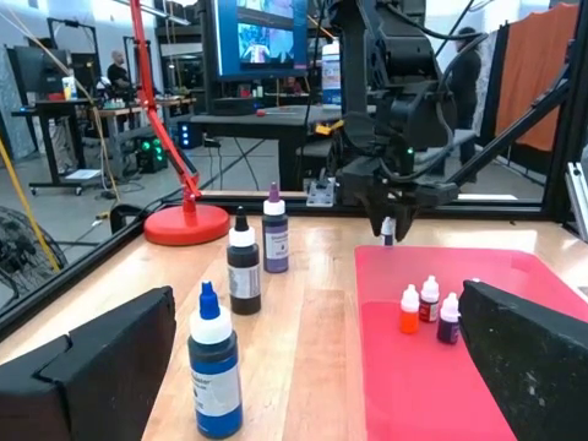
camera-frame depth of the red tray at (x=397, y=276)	0.531 m
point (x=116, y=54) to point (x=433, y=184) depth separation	3.493 m
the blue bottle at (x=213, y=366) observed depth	0.267 m
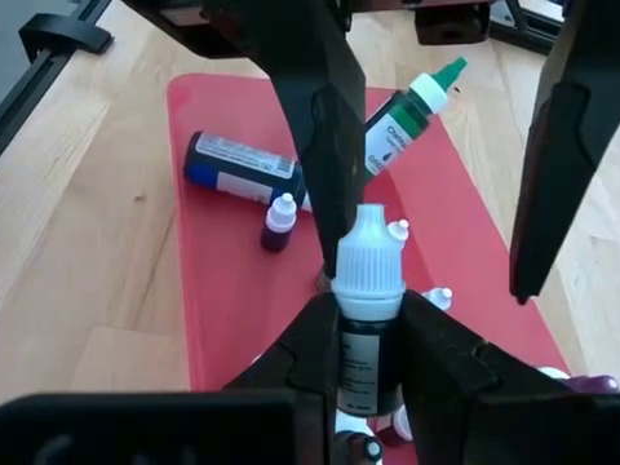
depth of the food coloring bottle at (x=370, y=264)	0.091 m
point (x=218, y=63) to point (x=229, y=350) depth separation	0.134 m
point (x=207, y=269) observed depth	0.260 m
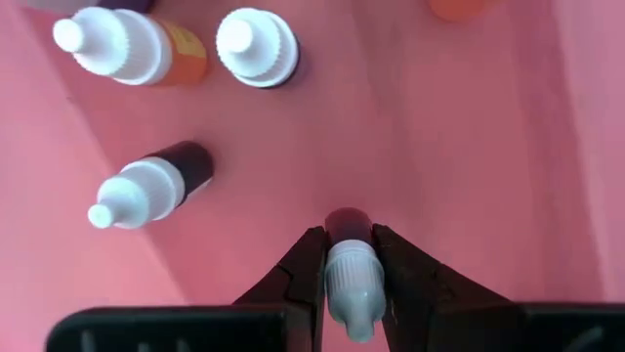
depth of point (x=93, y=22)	0.070 m
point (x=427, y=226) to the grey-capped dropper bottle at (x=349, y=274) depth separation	0.045 m
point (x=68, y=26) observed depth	0.066 m
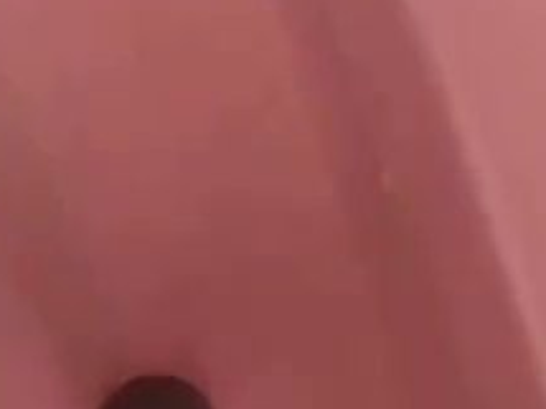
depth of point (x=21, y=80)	0.111 m
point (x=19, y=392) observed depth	0.117 m
